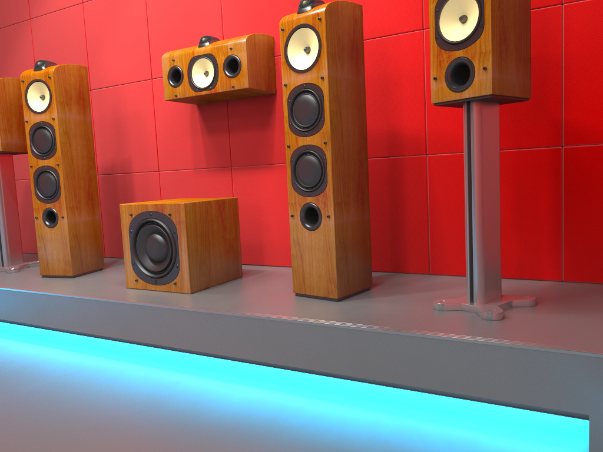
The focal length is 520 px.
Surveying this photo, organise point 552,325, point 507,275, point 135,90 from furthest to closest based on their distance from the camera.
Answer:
point 135,90, point 507,275, point 552,325

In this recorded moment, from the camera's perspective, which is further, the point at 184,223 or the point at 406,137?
the point at 406,137

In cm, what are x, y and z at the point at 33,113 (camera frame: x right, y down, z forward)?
(-128, -54, 250)

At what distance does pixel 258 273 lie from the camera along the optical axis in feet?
7.94

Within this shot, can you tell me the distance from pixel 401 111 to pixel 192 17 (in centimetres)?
123

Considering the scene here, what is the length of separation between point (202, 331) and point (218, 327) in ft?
0.25

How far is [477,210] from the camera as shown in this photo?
1.58 m

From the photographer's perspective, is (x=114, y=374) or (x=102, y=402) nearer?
(x=102, y=402)

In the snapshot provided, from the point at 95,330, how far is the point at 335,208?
1.10 metres

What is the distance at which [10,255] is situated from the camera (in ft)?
9.40

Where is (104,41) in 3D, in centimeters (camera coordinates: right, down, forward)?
(-113, -106, 299)

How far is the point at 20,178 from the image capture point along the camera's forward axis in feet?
11.5

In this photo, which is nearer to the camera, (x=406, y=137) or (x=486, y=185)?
(x=486, y=185)

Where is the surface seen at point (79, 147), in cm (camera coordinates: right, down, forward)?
(-110, -39, 258)

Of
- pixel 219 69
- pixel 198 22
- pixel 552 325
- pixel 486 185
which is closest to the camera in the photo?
pixel 552 325

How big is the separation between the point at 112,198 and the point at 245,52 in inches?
53.2

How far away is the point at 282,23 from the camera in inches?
72.0

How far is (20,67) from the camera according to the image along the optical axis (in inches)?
133

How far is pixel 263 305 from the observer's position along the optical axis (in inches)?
71.4

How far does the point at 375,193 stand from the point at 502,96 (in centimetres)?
85

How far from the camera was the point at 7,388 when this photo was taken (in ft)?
6.01

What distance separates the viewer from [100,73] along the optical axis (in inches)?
119

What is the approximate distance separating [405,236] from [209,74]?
115 cm
